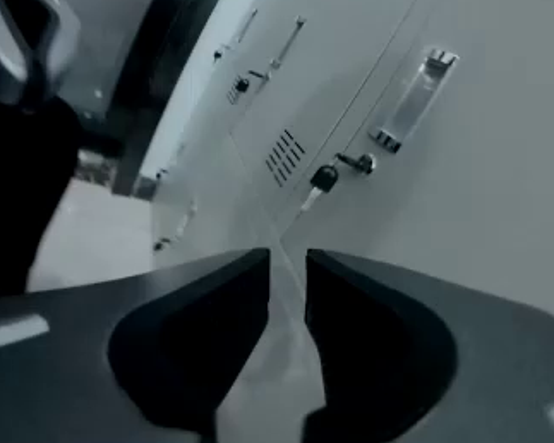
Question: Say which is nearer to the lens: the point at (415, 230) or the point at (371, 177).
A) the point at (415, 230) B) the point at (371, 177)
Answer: A

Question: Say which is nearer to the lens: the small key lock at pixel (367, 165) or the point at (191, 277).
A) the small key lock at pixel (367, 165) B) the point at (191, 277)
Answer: B

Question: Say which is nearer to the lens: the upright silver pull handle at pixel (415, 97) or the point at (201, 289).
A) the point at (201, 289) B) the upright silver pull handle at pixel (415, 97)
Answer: A

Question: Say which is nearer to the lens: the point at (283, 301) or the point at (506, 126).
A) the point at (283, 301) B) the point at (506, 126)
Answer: B

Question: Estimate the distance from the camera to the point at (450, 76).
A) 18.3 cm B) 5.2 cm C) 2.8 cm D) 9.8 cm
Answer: A

